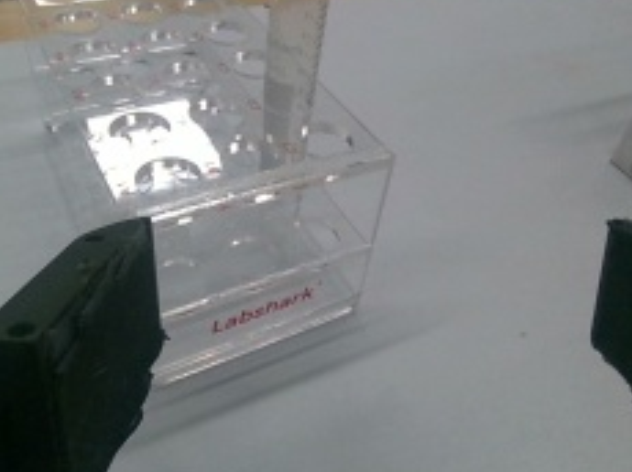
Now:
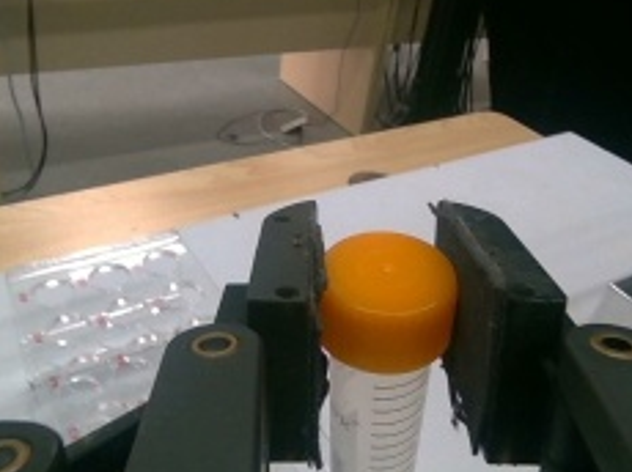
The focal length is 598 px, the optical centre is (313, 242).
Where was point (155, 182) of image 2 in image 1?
out of view
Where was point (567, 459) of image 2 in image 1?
on the gripper
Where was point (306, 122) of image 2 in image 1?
hidden
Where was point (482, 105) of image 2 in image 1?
out of view
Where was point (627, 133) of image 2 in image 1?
out of view
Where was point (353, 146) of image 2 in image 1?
out of view
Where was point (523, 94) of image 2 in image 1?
out of view
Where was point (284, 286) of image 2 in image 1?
on the gripper
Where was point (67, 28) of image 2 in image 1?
out of view
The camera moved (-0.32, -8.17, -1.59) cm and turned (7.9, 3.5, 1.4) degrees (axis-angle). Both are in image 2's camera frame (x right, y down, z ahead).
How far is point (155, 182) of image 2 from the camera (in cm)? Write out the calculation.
In image 1: out of view, so can't triangulate
Depth by eye ≈ 48.4 cm
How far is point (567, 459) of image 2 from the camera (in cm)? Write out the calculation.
In image 1: it moves with the camera, so can't triangulate
Depth by eye ≈ 7.3 cm
